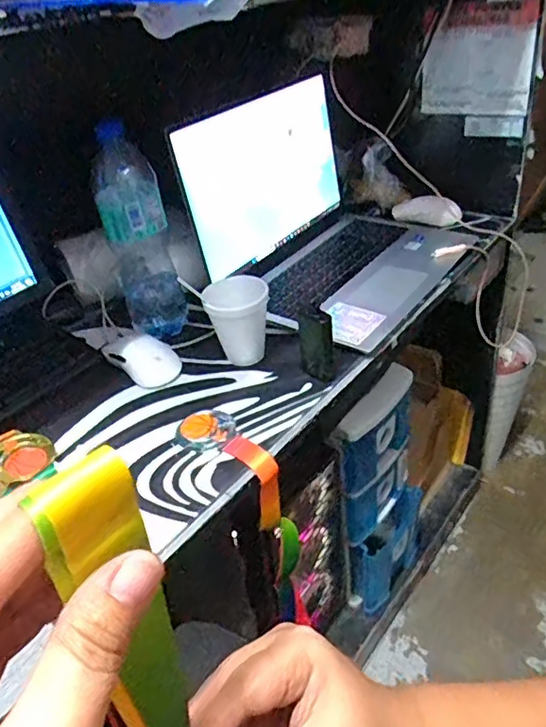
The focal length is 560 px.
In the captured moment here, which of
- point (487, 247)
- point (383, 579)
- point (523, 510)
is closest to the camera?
point (487, 247)

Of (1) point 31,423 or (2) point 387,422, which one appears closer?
(1) point 31,423

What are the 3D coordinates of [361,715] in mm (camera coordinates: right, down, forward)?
(43, 170, 272)

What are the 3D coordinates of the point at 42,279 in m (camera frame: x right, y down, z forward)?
(-0.293, -0.107, 0.716)

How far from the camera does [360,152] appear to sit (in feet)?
3.152

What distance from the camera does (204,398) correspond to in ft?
2.156

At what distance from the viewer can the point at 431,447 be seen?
1.258 m

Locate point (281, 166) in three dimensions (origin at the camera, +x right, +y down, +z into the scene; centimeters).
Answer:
(1.5, -31.9, 91.0)

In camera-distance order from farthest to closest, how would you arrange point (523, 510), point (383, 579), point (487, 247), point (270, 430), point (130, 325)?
point (523, 510) > point (383, 579) > point (487, 247) > point (130, 325) > point (270, 430)

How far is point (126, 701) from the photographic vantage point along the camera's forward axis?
0.176 metres

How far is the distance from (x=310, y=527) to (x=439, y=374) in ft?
1.644

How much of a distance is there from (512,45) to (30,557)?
3.278ft

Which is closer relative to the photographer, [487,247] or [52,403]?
[52,403]

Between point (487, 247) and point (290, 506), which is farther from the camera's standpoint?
point (487, 247)

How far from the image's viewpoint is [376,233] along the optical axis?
3.045ft

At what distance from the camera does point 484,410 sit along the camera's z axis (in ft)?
4.000

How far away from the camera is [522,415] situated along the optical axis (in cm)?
151.1

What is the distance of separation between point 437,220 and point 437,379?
36.4 centimetres

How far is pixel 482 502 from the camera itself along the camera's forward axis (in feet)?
4.187

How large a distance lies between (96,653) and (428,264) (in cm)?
76.2

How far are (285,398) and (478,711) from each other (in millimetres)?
363

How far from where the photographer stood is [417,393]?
3.905ft

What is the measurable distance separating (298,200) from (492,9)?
1.370ft
